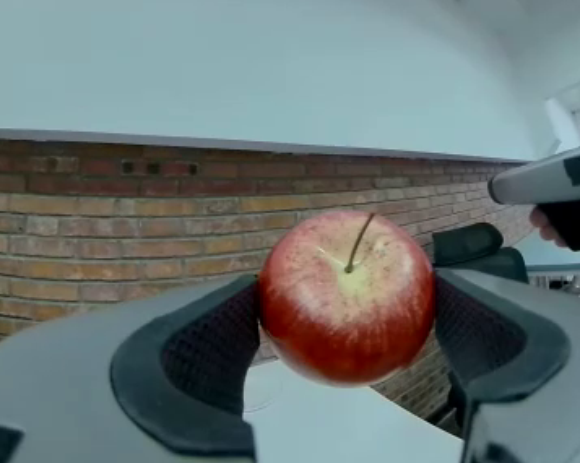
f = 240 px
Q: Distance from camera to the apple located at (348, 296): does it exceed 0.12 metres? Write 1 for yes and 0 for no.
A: 0
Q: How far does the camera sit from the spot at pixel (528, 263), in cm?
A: Around 98.2 centimetres
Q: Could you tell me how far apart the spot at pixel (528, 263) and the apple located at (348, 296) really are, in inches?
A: Around 61.4 inches
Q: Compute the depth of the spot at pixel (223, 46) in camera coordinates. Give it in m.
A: Around 0.603 metres
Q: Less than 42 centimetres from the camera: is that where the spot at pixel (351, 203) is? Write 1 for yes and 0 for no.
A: 0
